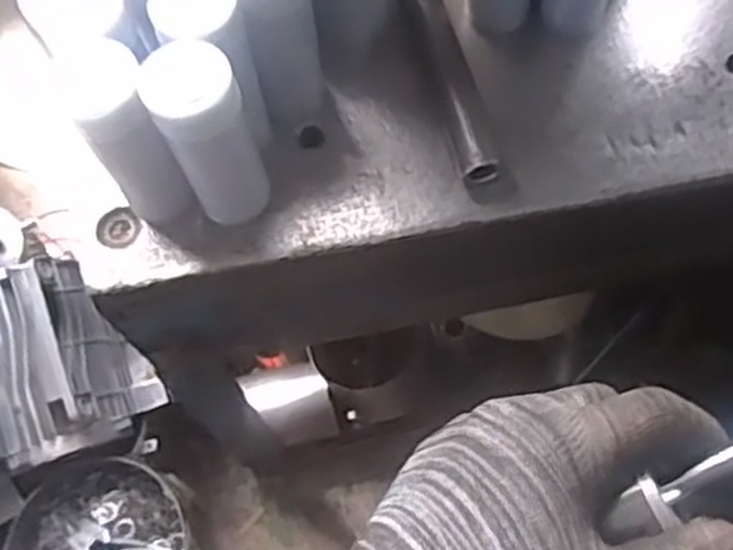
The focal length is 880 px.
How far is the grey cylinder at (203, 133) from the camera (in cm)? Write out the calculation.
Opposite edges: (167, 44), (253, 219)
Physical span ≈ 8.5 cm
Span in pixels = √((253 - 167)² + (219 - 44)²) = 195 px
Distance = focal length × physical span / span in pixels = 880 × 8.5 / 195 = 38.4 cm
